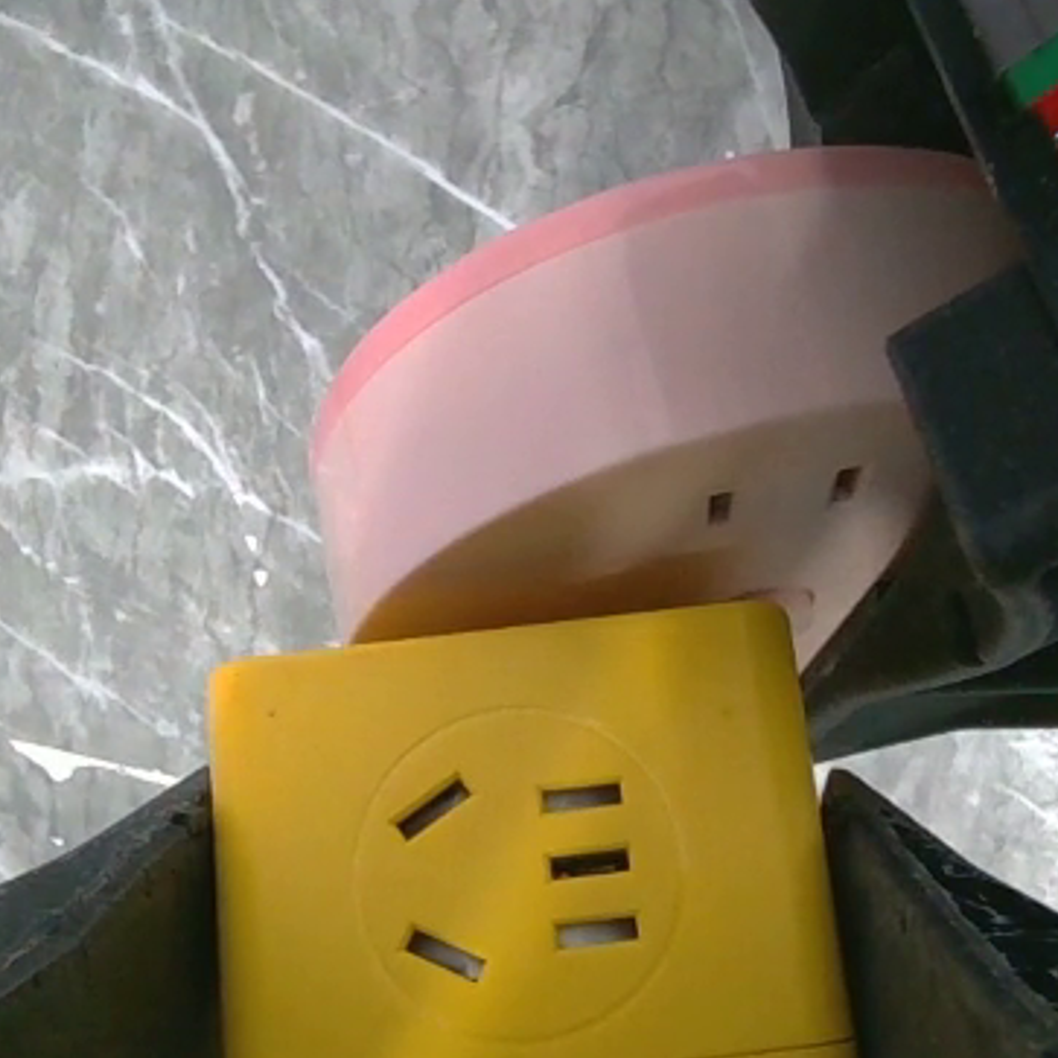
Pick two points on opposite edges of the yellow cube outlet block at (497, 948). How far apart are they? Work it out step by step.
Actual size ≈ 5.6 cm
Edge pixels: (224, 982), (828, 908)
Apparent size = √((828 - 224)² + (982 - 908)²) = 609 px
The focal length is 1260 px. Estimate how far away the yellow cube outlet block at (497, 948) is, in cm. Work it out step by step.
Distance from the camera = focal length × actual size / apparent size = 1260 × 5.6 / 609 = 11.6 cm
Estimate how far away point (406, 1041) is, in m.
0.112
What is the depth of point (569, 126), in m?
0.344
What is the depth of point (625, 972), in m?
0.114
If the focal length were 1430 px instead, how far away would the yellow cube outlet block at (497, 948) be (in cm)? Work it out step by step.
Distance from the camera = focal length × actual size / apparent size = 1430 × 5.6 / 609 = 13.1 cm
